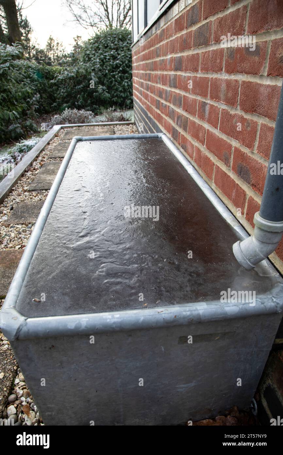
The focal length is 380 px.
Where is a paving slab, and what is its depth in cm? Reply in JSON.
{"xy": [88, 132], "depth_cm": 285.0}
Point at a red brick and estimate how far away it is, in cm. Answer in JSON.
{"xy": [249, 170], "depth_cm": 95.9}
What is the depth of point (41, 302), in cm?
86.7
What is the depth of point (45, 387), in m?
0.889
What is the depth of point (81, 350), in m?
0.863
